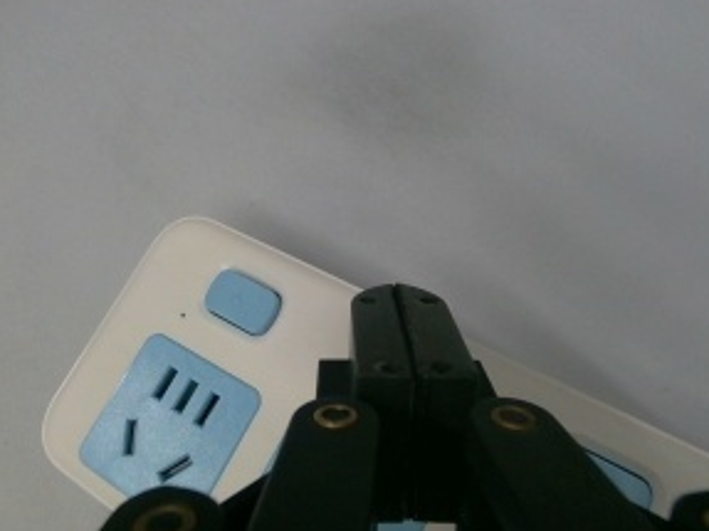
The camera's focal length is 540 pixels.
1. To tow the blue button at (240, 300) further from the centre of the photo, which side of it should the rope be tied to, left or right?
left
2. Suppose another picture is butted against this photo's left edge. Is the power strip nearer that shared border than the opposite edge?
yes
